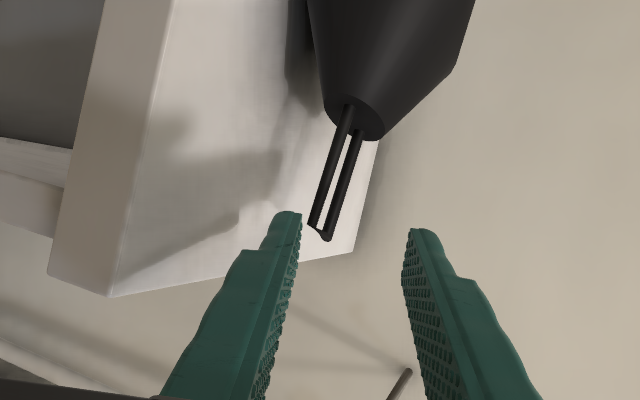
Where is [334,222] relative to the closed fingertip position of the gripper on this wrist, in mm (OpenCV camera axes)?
(-6, -8, 45)

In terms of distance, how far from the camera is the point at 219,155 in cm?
21.0

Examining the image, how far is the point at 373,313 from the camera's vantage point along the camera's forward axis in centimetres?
45.6

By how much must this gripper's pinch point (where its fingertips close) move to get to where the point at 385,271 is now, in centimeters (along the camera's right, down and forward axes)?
(4.6, 4.5, 24.7)

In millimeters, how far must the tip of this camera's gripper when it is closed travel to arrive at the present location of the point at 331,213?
48

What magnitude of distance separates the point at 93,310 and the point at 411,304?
485 millimetres

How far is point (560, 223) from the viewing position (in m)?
0.408

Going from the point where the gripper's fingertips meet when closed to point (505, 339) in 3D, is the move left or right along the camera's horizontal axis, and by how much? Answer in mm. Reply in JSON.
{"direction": "right", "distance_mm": 33}

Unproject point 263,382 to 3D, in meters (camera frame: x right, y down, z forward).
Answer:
(-0.013, 0.042, 0.115)

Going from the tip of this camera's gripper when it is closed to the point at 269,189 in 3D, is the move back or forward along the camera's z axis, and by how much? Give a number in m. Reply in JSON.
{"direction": "forward", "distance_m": 0.055}

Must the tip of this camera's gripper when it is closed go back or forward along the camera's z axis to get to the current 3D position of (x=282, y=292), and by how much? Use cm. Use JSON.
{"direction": "back", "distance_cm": 6.7}

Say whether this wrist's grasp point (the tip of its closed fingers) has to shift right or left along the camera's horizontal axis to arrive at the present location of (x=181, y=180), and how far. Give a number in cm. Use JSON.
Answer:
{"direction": "left", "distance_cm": 6.5}

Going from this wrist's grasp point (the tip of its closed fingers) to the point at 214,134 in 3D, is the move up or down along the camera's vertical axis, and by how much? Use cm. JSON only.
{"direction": "up", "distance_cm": 4.6}

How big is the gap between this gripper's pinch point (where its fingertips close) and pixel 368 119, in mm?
67

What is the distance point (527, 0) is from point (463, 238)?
8.16 inches

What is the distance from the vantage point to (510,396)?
10.3cm

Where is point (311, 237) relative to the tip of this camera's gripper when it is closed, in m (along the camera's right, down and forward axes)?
(-0.019, 0.006, 0.132)

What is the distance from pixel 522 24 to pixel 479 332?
37.2 cm

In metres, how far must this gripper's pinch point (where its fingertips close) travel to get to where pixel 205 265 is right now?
0.065

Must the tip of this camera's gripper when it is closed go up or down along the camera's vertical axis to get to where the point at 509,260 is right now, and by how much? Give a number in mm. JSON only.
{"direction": "down", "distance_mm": 31}
